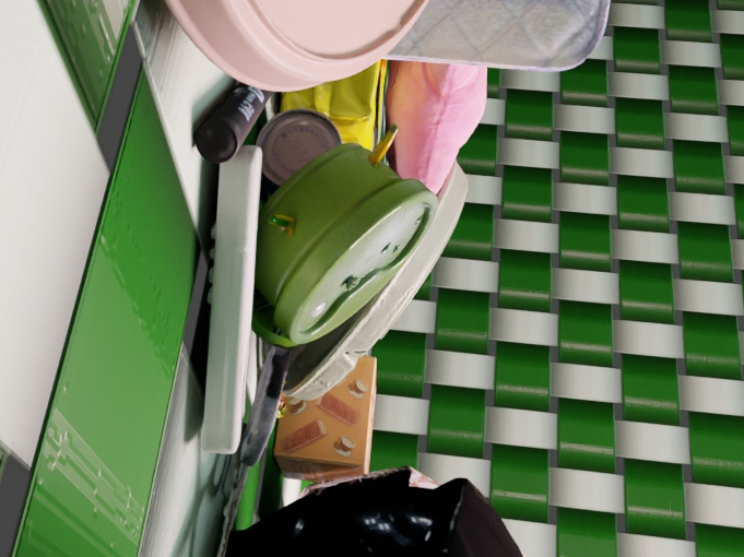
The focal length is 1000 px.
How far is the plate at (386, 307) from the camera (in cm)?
78.1
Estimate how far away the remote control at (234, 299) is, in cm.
49.5
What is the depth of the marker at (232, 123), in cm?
49.8
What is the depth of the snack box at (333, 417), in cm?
87.2
